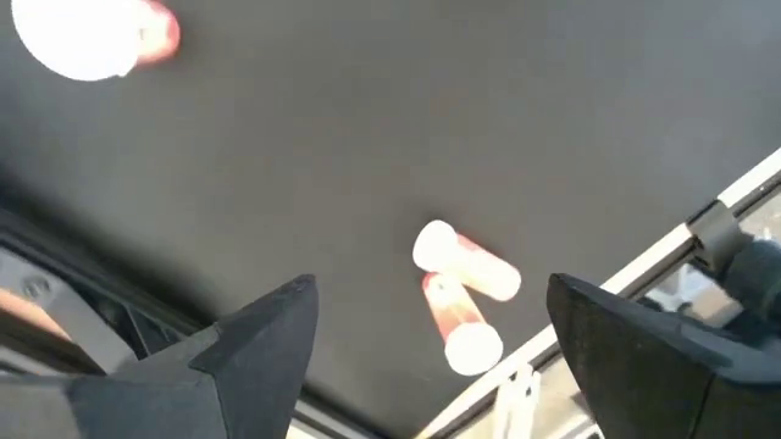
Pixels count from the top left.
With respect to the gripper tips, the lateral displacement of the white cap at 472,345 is 3 centimeters to the right.
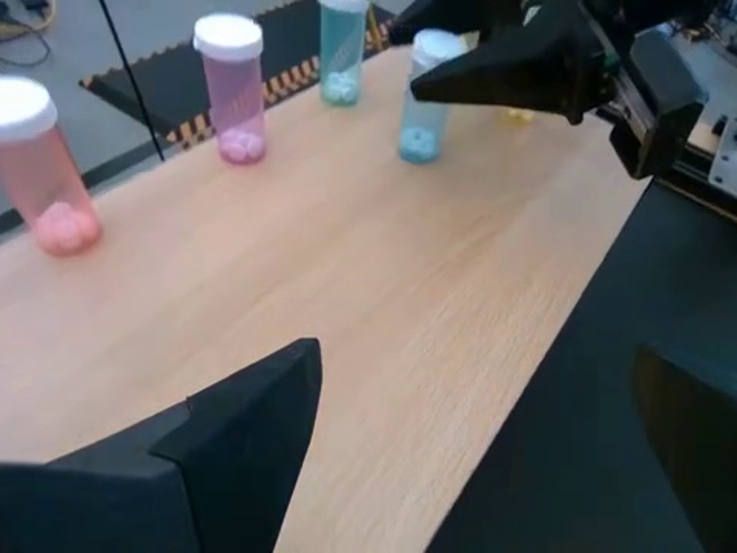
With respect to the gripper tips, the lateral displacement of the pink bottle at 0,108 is 14 centimeters to the left.
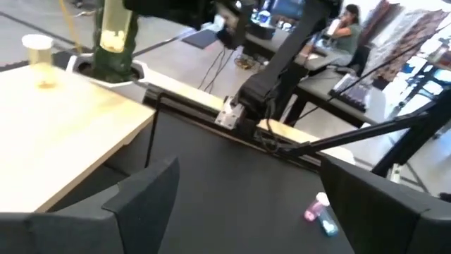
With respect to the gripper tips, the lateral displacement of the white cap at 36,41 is 24 centimeters to the left.
